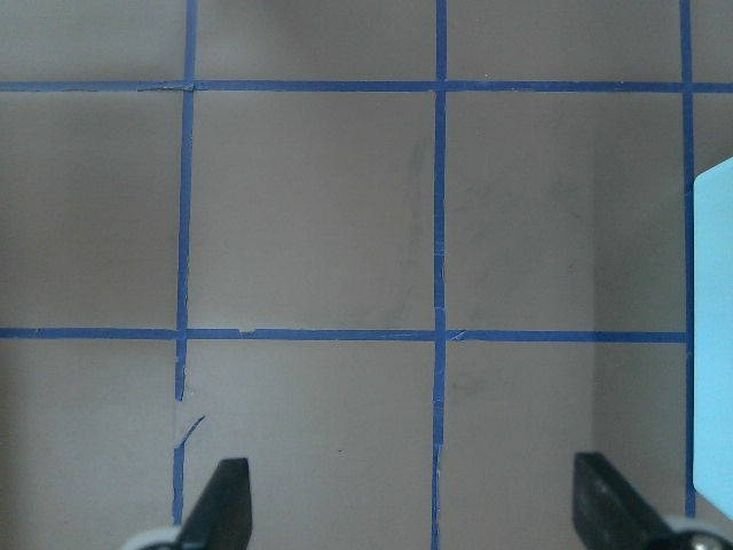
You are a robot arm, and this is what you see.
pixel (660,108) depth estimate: 51 cm
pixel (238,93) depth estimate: 51 cm
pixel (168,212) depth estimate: 51 cm
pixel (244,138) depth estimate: 51 cm
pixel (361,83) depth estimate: 51 cm
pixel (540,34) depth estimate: 51 cm
